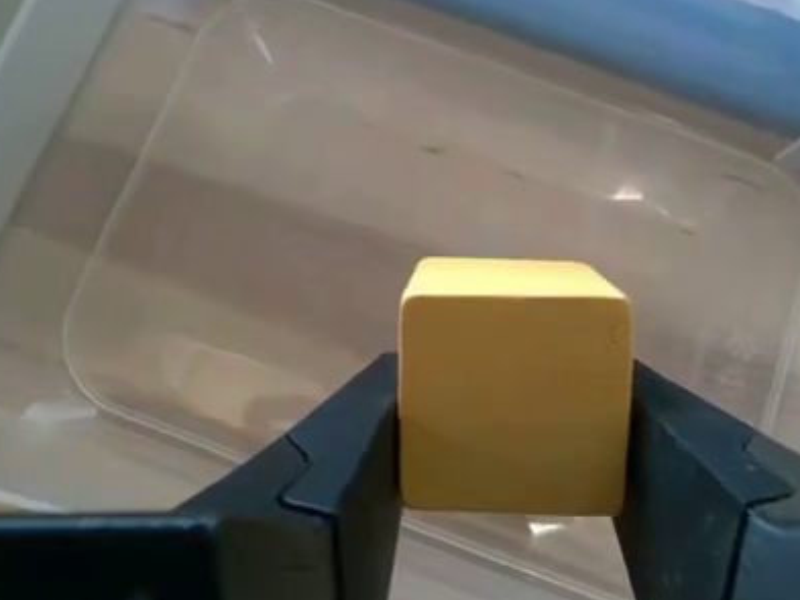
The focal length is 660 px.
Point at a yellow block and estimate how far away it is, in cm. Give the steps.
Pixel: (516, 324)
Edge pixels: (400, 386), (630, 386)
Size in pixels = 630 − 400 = 230 px
True size ≈ 2.9 cm
Distance from the camera = focal length × true size ÷ size in pixels = 660 × 2.9 ÷ 230 = 8.3 cm
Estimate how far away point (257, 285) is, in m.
0.172
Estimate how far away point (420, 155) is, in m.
0.176
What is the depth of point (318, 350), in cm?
16.9
